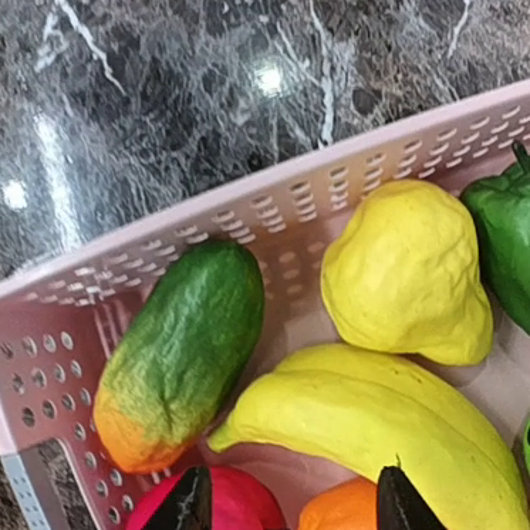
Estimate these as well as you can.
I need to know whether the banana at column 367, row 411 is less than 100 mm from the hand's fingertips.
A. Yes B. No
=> A. Yes
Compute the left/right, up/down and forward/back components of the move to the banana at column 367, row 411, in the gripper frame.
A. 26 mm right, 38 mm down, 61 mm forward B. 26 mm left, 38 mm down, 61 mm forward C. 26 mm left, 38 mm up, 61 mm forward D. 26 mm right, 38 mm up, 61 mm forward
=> A. 26 mm right, 38 mm down, 61 mm forward
